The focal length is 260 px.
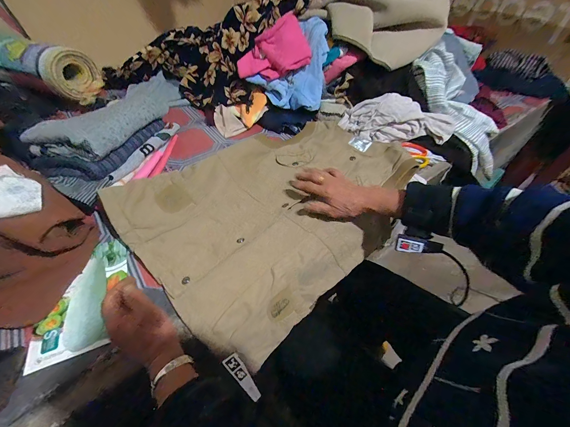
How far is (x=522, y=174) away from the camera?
1.401 metres

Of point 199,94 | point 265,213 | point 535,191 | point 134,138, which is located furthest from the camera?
point 535,191

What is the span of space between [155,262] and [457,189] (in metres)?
0.507

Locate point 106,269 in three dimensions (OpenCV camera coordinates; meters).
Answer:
(-0.315, 0.099, 0.452)

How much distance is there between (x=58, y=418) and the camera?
31.9 centimetres

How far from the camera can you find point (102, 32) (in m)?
1.183

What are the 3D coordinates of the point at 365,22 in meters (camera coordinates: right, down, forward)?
(0.236, -0.559, 0.755)

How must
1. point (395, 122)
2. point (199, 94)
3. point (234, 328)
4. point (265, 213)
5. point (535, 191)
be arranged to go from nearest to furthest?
point (234, 328) < point (265, 213) < point (395, 122) < point (199, 94) < point (535, 191)

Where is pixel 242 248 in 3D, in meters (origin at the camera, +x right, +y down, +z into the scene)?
(-0.079, 0.065, 0.472)

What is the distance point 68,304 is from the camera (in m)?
0.405

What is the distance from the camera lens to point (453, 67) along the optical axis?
0.758 meters

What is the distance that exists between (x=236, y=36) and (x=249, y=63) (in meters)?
0.150

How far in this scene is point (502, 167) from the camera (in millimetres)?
1373

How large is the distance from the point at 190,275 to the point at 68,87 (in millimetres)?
742

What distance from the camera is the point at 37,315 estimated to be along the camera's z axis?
1.797ft

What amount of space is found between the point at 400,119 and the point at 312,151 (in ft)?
0.825

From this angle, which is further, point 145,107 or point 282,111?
point 282,111

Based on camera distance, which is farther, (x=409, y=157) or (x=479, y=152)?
(x=479, y=152)

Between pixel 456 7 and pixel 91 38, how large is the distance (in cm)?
174.0

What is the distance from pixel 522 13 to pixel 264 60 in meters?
1.065

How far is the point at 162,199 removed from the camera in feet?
1.734

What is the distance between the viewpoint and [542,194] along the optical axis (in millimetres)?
1287

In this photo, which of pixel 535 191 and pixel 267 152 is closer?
pixel 267 152
